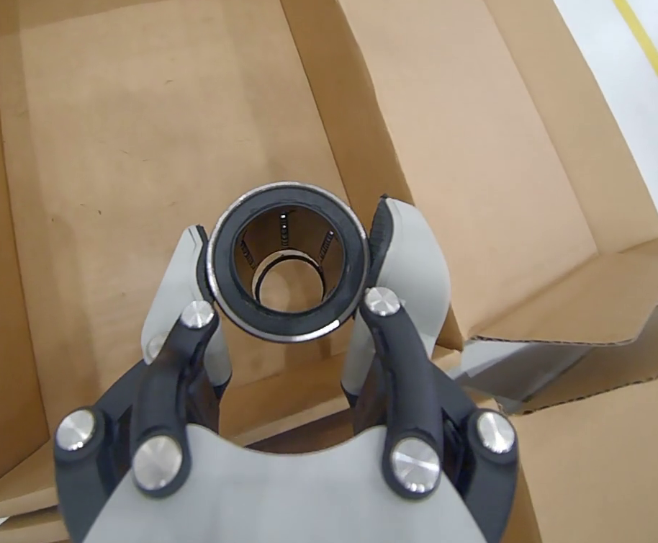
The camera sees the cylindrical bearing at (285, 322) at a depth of 0.104 m.
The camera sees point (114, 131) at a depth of 0.199 m.
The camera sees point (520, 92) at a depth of 0.276 m.
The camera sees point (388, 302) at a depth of 0.093 m.
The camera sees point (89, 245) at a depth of 0.192 m.
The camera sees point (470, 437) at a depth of 0.073 m.
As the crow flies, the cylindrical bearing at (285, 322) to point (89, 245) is 0.159 m.
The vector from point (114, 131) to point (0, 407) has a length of 0.161 m.
